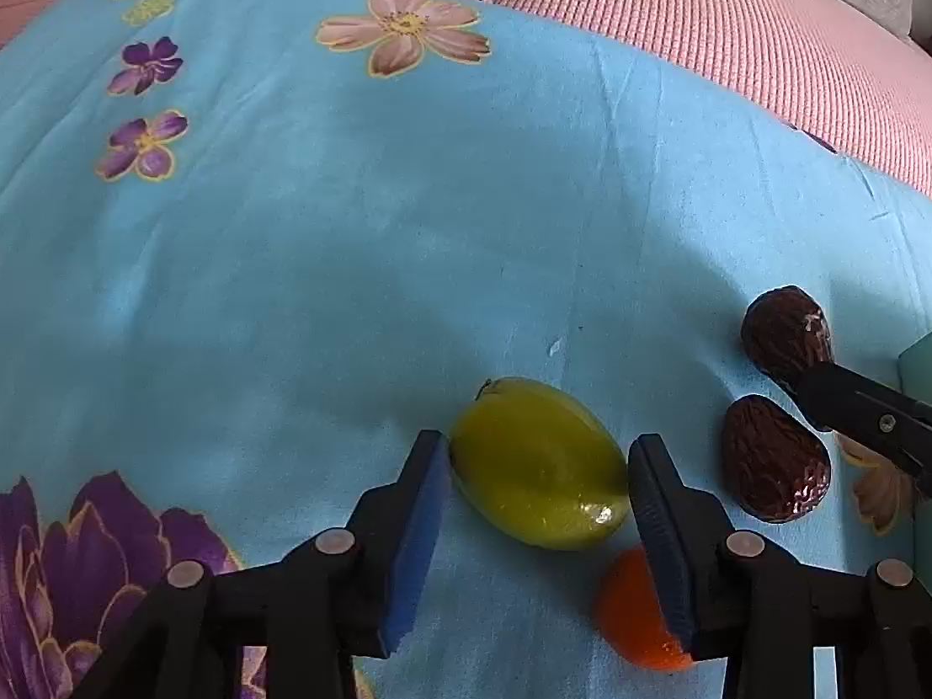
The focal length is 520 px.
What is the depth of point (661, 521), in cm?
8.6
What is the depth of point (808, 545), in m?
0.152
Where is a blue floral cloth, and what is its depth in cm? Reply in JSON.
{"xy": [227, 233], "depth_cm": 15.5}
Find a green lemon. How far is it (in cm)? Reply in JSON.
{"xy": [535, 461], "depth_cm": 11.5}
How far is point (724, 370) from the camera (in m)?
0.180
